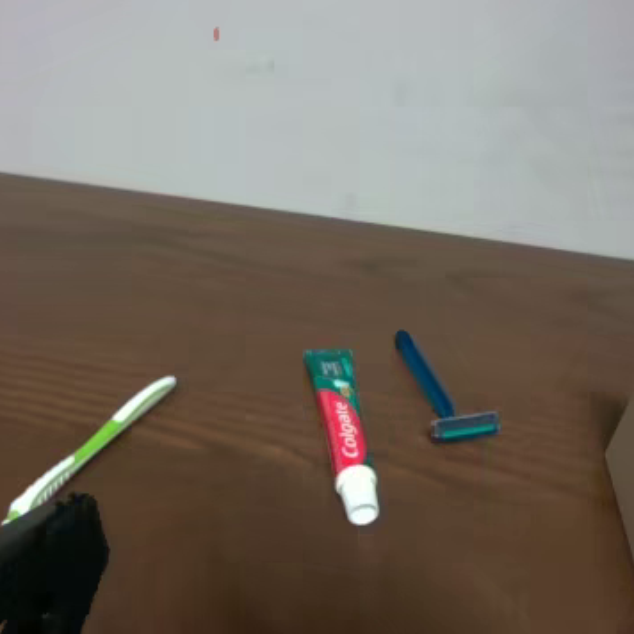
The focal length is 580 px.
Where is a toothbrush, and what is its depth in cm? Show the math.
Pixel: (61, 474)
Edge pixels: (4, 522), (171, 378)
Apparent span = √((171 − 4)² + (522 − 378)²) = 221 px
Real span ≈ 11.8 cm
Depth = focal length × real span ÷ apparent span = 580 × 11.8 ÷ 221 = 31.0 cm
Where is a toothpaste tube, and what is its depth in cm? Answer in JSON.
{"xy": [326, 360], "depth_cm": 39.5}
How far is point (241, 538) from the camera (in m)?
0.281
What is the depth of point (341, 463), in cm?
31.1
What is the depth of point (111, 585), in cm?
25.5
